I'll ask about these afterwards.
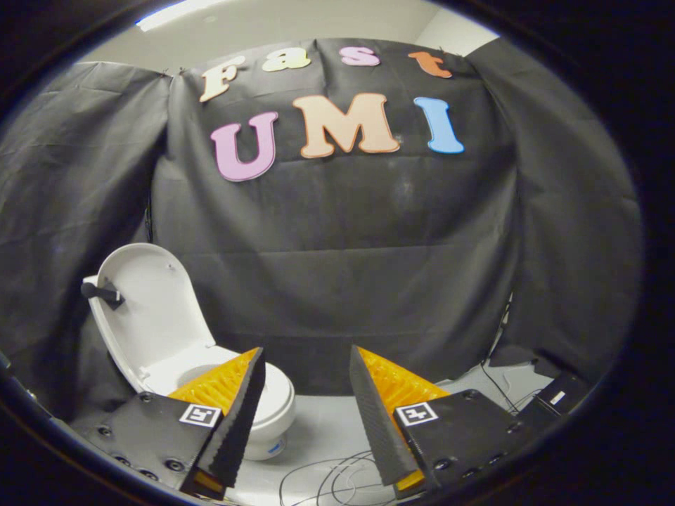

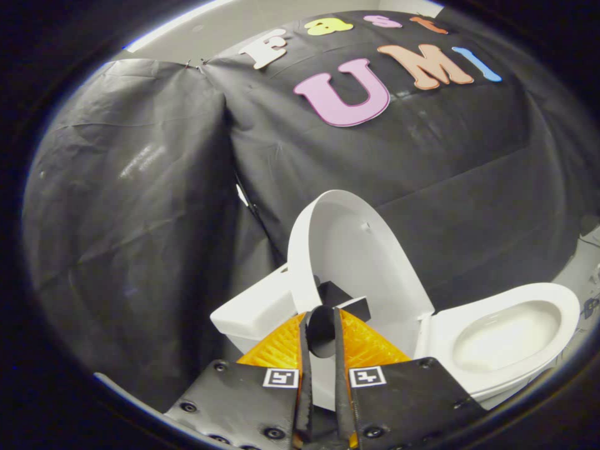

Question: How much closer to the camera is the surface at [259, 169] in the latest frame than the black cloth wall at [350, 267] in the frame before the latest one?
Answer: 11.0 cm.

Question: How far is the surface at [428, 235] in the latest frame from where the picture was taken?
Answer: Approx. 55.8 cm.

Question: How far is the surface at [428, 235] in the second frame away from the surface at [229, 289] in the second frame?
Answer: Approx. 60.7 cm.

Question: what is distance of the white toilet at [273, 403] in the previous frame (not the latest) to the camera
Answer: Approx. 35.4 cm.

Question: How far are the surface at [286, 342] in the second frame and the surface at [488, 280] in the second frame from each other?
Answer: Approx. 84.2 cm.

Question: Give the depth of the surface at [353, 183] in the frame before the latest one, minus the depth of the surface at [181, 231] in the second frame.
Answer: 32.3 cm.

